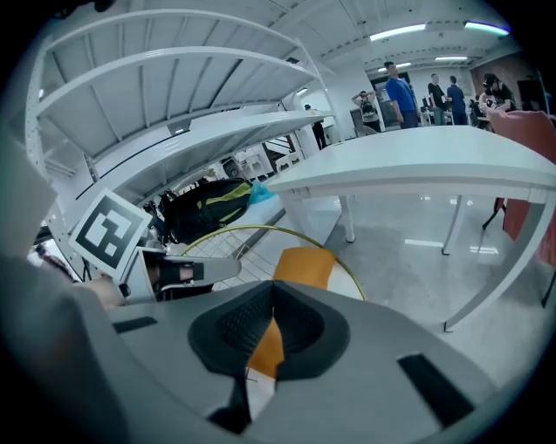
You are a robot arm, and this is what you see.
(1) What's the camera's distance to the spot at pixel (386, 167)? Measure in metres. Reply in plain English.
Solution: The range from the camera to the spot at pixel (386, 167) is 0.180 m.
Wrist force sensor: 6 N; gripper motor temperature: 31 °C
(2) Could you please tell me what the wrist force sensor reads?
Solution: It reads 6 N.
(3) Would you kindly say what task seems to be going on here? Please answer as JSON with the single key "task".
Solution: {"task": "using a gripper to hold an orange item over a round wire basket"}
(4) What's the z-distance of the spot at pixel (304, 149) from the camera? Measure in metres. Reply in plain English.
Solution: The distance from the camera to the spot at pixel (304, 149) is 1.604 m.
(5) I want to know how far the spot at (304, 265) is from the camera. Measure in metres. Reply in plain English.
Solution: The distance from the camera to the spot at (304, 265) comes out to 0.340 m.
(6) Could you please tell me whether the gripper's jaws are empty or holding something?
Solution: The gripper's jaws are holding something orange.
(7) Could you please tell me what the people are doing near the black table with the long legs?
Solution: The table is actually white rather than black, and the people are standing or sitting in the background beyond it.
